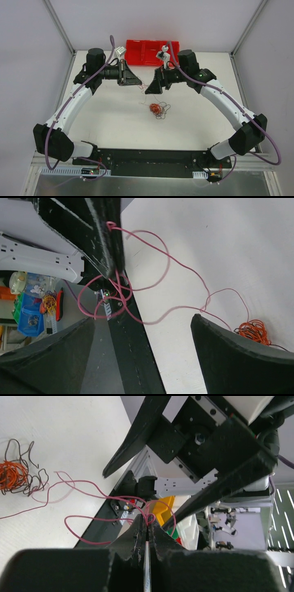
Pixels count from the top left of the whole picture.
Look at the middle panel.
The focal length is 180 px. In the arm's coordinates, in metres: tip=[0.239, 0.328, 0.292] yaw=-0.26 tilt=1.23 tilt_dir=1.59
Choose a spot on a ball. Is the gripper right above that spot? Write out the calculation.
Ball: pixel (254, 331)
Spot straight below the gripper: (225, 332)
Error right in the image ≈ 0.055 m
Error up in the image ≈ -0.001 m
Image right, in the arm's axes = (cos(yaw), sin(yaw)) = (cos(-0.26), sin(-0.26)) = (0.966, -0.257)
Image up, in the arm's axes = (-sin(yaw), cos(yaw)) = (0.257, 0.966)
Move = error right × image right + error up × image up = 0.055 × (0.966, -0.257) + (-0.001) × (0.257, 0.966) = (0.053, -0.015) m
Goal = tip + move = (0.239, 0.328) + (0.053, -0.015) = (0.292, 0.313) m
Distance to move = √(0.053² + (-0.015)²) = 0.055 m
Lined up (within 0.02 m)? 0.055 ≥ 0.02, so no
